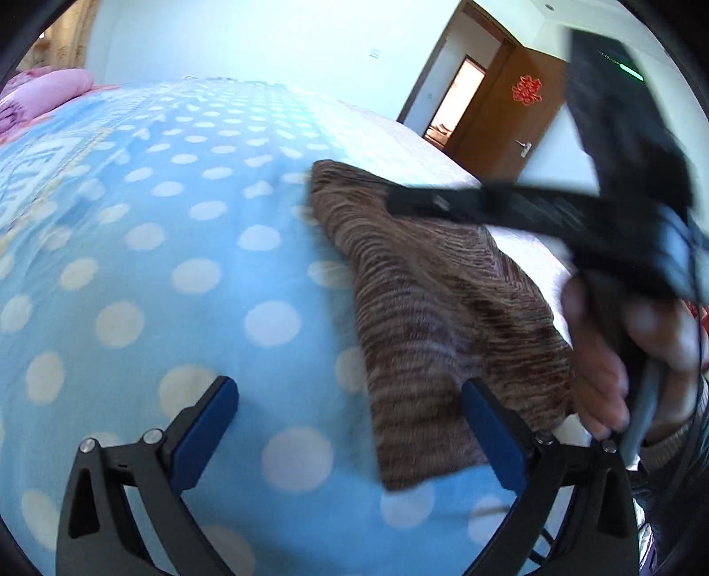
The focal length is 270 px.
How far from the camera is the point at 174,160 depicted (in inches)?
8.76

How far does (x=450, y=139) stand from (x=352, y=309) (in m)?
2.992

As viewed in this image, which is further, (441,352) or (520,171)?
(520,171)

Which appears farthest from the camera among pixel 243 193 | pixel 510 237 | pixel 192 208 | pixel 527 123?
pixel 527 123

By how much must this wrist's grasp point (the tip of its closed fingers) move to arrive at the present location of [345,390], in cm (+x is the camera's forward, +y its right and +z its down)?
(0.3, 0.0, 1.0)

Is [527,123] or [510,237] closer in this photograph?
[510,237]

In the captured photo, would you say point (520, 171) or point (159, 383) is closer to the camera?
point (159, 383)

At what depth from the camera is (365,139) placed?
500 mm

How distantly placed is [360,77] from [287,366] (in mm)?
2264

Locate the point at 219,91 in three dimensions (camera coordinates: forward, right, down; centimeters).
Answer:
(50.8, -34.4, -56.8)

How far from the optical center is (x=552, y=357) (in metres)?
0.169

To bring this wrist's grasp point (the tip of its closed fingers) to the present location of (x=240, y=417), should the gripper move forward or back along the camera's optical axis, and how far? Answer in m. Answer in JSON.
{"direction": "back", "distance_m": 0.025}

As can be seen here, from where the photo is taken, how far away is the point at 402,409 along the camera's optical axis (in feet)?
0.356

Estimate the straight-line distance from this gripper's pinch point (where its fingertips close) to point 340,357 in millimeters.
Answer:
16

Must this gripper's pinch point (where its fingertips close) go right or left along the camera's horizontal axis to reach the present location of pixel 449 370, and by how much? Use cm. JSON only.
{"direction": "right", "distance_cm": 4.9}

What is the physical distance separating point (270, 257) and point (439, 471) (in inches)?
6.37

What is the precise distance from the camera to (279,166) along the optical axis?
0.890 ft

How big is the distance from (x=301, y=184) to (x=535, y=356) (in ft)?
0.877

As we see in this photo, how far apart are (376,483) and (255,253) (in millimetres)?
156

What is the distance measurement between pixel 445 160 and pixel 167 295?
34.00 inches

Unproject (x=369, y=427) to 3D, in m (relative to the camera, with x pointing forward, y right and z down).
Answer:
(0.124, 0.012, 0.062)

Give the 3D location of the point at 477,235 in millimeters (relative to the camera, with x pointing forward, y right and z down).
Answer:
(252, 136, -69)

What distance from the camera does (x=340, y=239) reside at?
7.08 inches

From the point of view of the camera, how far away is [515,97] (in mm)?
1538

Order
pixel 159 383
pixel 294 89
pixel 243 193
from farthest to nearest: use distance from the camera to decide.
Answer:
pixel 294 89 > pixel 243 193 > pixel 159 383

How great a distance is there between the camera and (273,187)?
239 mm

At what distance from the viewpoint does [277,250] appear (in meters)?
0.183
